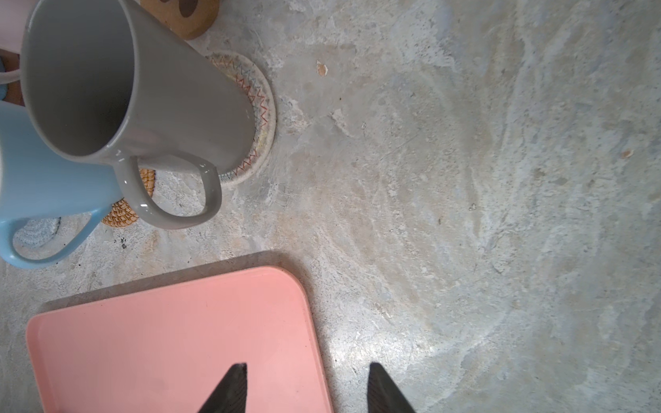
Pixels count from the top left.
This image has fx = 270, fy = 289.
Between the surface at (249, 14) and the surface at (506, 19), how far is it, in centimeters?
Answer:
18.8
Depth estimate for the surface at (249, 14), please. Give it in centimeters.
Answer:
23.0
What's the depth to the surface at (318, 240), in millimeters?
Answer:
224
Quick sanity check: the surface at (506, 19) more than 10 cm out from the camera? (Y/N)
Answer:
Y
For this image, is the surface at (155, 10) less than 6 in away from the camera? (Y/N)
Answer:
N
